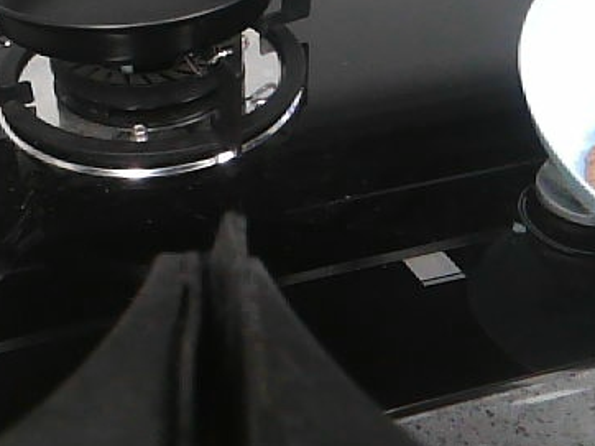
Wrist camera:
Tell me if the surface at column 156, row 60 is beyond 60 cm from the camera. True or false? false
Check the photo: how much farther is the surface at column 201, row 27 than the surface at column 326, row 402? 27.3 cm
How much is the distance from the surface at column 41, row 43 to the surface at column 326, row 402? 30.8 cm
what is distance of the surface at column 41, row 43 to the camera 35.0 cm
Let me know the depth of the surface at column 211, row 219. 37.8 cm
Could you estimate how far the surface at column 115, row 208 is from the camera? 38.2 cm
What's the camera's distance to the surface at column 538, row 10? 34.7 cm
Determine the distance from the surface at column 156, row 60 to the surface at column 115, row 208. 7.5 cm
